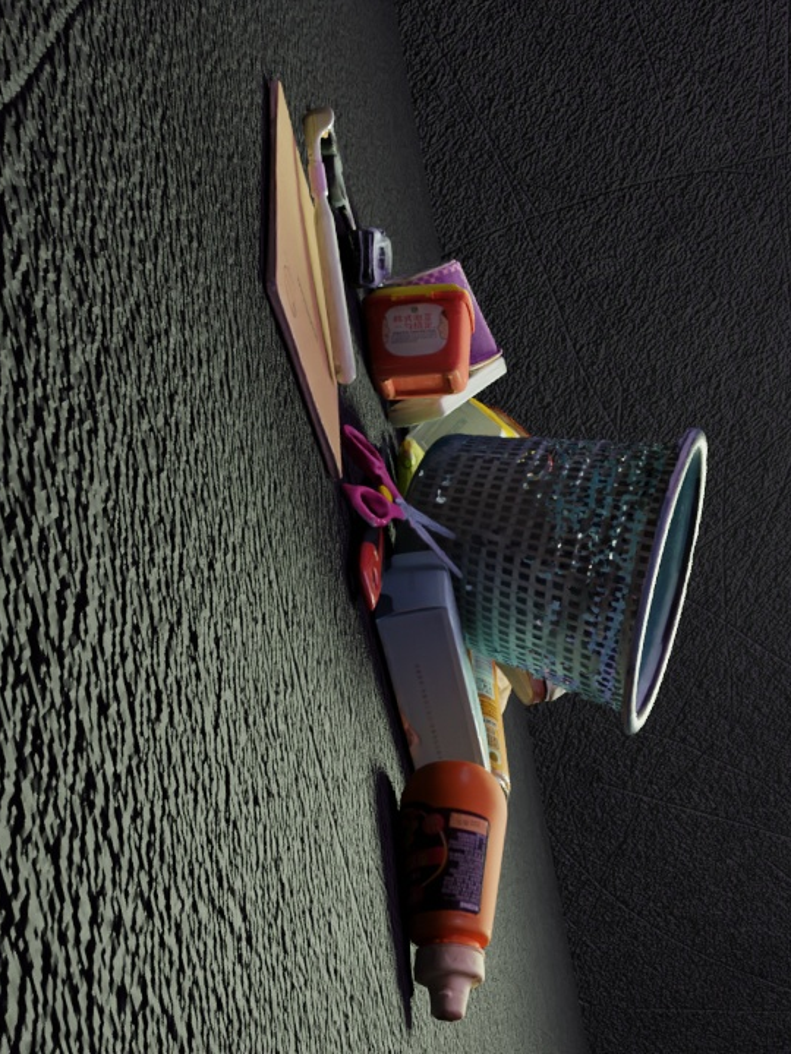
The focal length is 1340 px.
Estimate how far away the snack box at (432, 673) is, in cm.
92.8
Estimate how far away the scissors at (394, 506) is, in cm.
88.0
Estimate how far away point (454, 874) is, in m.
0.762
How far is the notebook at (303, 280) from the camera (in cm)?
80.6
